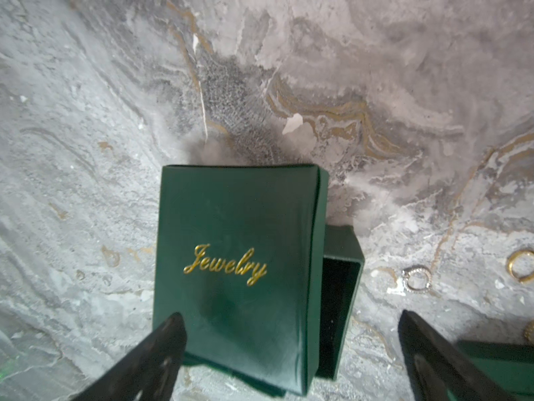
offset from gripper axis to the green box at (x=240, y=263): 2.4 centimeters to the left, 2.3 centimeters up
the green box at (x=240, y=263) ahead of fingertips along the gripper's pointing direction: 0.9 centimeters
